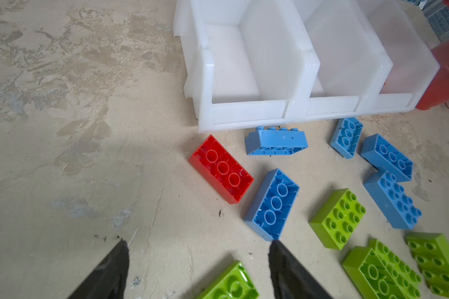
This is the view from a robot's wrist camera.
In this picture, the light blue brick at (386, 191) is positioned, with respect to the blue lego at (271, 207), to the right.
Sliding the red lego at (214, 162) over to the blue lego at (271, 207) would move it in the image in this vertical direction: down.
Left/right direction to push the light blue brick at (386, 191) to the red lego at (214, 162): left.
